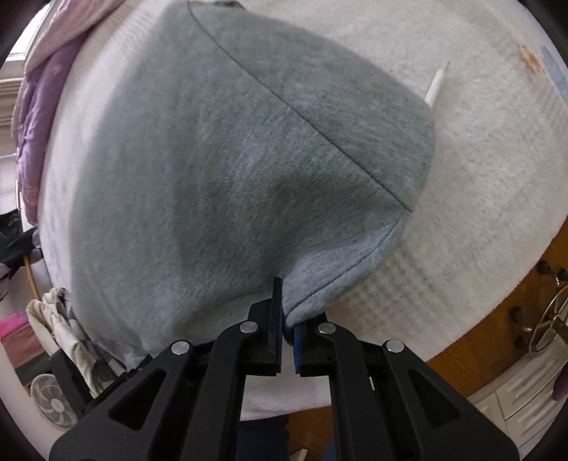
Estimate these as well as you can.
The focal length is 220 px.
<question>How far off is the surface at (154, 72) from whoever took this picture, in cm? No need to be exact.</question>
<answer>8 cm</answer>
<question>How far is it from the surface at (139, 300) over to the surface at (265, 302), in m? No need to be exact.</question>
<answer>0.09 m</answer>
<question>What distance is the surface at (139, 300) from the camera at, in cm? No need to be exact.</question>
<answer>12 cm</answer>
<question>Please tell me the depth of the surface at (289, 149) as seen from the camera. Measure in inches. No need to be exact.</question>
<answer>3 in</answer>
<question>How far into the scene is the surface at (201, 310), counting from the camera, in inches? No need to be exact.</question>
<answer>4 in</answer>
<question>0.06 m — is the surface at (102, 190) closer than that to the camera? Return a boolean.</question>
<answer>False</answer>
